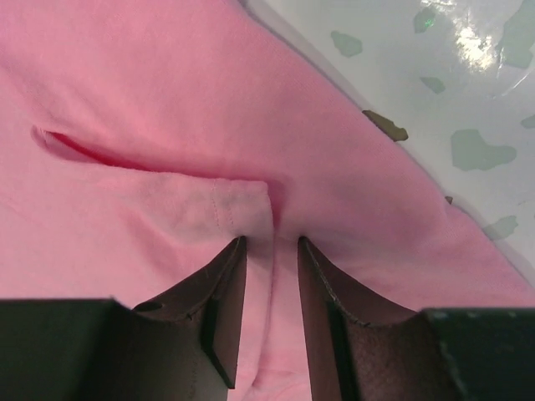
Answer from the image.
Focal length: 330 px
Hey, is the pink cloth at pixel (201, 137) within 10 cm of your fingertips right now?
=> yep
